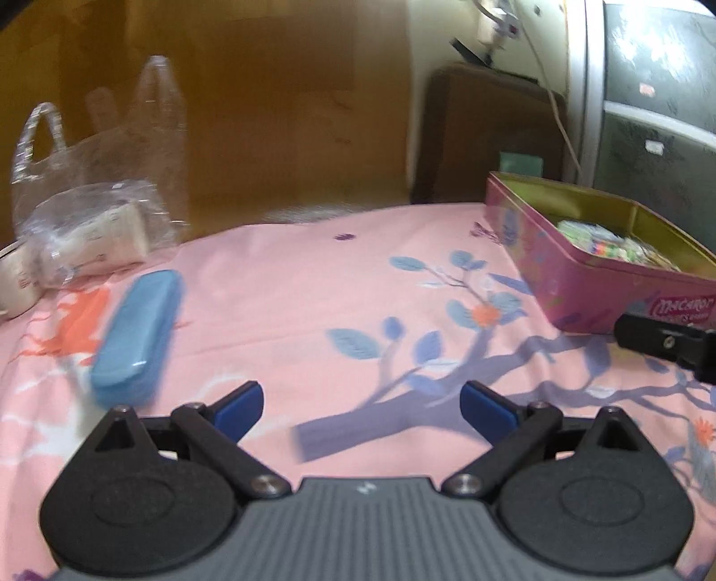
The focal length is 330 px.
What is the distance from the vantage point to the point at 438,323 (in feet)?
0.830

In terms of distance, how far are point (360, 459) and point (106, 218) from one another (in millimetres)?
404

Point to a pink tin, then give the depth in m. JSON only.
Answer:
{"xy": [581, 285], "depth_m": 0.222}

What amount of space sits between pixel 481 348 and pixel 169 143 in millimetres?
459

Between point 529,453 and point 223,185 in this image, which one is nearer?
point 529,453

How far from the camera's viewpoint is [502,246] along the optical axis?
38.8 cm

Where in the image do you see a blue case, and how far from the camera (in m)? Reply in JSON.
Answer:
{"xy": [134, 330], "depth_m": 0.189}

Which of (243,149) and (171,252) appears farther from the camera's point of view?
(243,149)

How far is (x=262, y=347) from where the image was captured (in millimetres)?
230

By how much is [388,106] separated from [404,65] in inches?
2.93

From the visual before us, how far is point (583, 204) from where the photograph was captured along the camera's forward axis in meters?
0.468

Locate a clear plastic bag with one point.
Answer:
(99, 224)

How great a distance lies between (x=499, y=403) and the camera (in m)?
0.108

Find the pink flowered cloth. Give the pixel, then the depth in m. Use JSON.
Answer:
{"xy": [313, 277], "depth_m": 0.320}

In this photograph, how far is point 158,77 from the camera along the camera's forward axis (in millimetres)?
296

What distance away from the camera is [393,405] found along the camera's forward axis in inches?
7.42

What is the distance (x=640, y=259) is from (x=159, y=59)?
2.147ft

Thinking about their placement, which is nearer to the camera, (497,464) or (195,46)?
(497,464)

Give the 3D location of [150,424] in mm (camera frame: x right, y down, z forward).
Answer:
(-65, 36, 80)

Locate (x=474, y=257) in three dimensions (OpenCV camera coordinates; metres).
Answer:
(0.120, -0.055, 0.354)

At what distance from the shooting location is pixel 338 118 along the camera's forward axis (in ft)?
1.430
